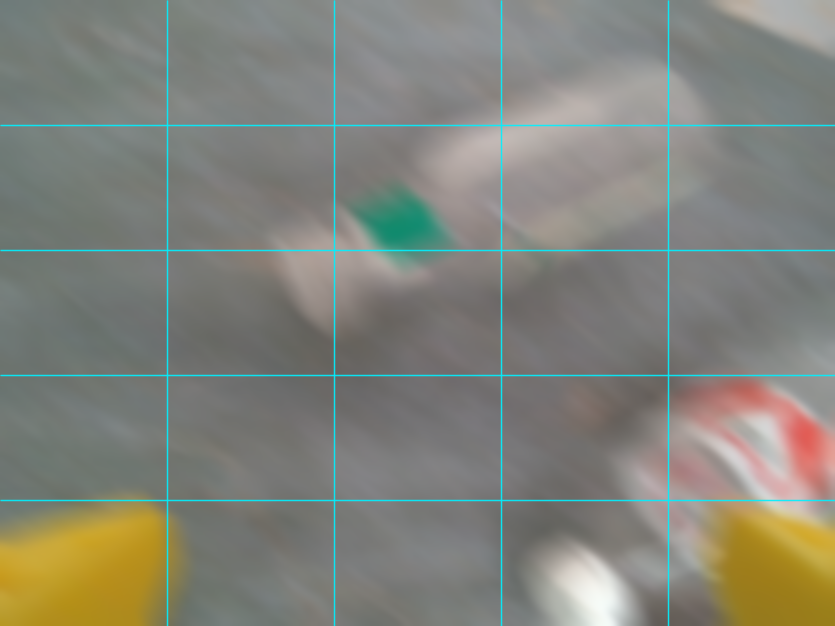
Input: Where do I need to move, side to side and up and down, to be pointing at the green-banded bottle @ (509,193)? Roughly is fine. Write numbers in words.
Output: Right by twenty-seven millimetres; up by twenty-eight millimetres
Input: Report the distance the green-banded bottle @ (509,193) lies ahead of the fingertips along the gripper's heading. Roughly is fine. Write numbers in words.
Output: One hundred fifty millimetres
